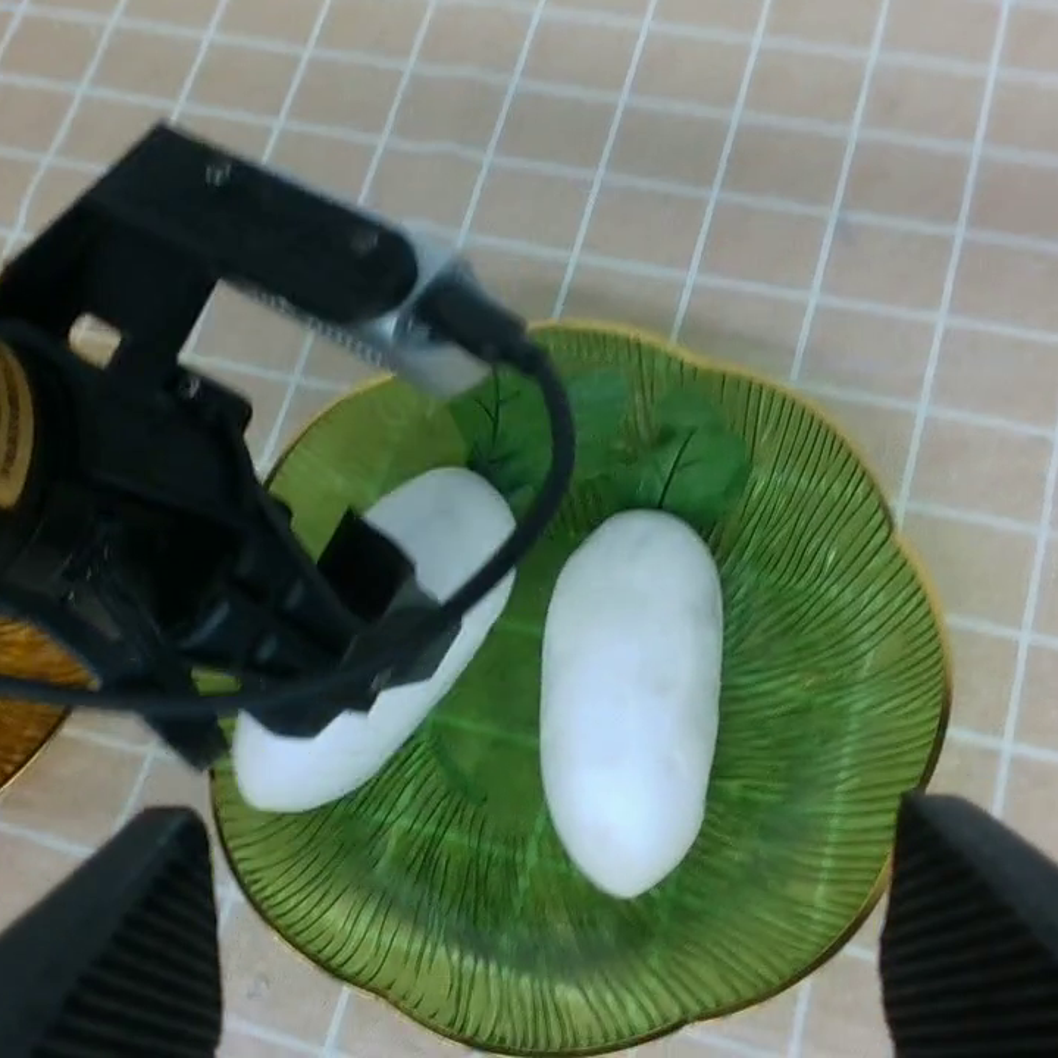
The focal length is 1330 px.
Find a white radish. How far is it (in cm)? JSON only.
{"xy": [632, 619], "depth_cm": 43.1}
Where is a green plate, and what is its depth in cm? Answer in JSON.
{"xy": [418, 883], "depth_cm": 45.9}
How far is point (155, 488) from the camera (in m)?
0.285
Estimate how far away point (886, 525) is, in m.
0.446
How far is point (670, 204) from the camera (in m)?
0.548
